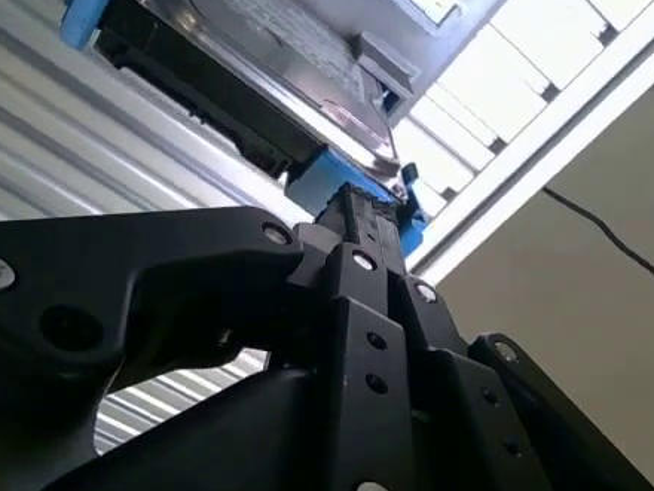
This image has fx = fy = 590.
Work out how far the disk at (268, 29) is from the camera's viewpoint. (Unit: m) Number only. 0.203
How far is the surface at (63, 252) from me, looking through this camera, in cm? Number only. 8.2
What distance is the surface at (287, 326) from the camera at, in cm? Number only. 11.6
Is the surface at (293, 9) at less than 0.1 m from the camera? No
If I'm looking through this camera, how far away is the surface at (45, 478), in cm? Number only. 6.5
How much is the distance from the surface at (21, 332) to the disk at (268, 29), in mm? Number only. 161
